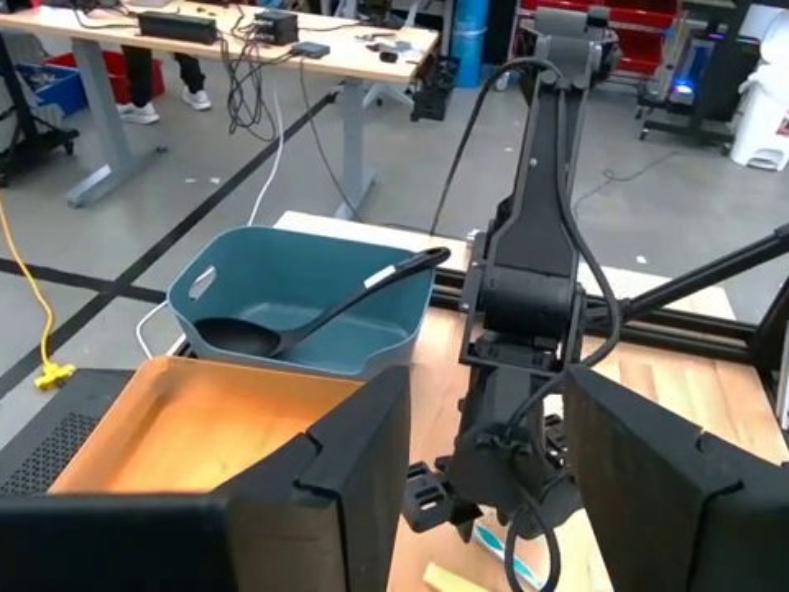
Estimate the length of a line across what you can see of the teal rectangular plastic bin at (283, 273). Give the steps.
Physical span ≈ 29.5 cm
Edges: (173, 283), (421, 321)
Span in the image = √((421 - 173)² + (321 - 283)²) = 251 px
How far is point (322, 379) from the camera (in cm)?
56.1
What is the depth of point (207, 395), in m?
0.591
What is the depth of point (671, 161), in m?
3.544
